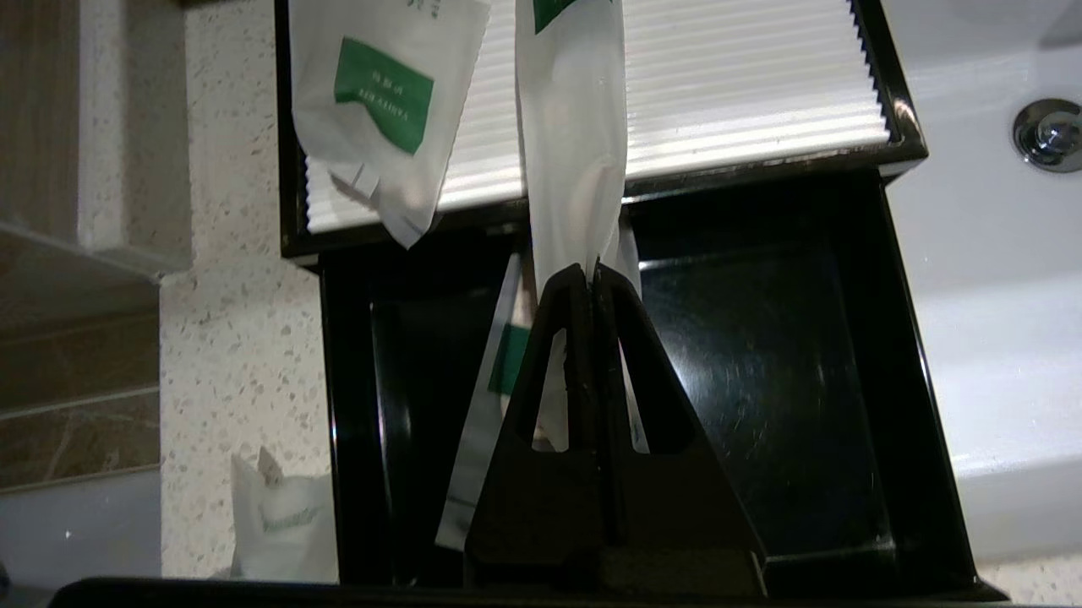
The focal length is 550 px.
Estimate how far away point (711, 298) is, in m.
0.222
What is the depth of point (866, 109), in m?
0.178
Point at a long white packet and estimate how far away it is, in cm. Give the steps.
Position in the image: (381, 51)
Edges: (294, 123), (457, 123)
Span in pixels = 457 - 294 = 163 px
Physical span ~ 5.0 cm
Distance from the camera = focal length * physical span / span in pixels = 550 * 5.0 / 163 = 16.9 cm
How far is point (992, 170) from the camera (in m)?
0.365
